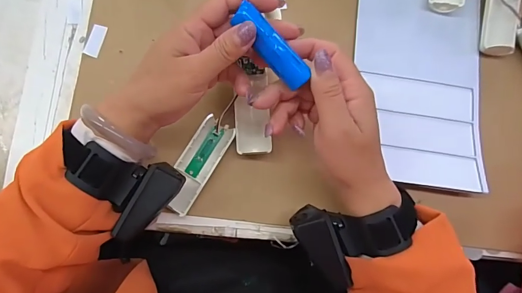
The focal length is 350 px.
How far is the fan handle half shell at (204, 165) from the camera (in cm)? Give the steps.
Endpoints: (226, 125), (171, 211)
True size ≈ 9.7 cm
Apparent size = √((226 - 171)² + (211 - 125)²) = 102 px
Distance from the camera = focal length · true size / apparent size = 350 · 9.7 / 102 = 33.3 cm
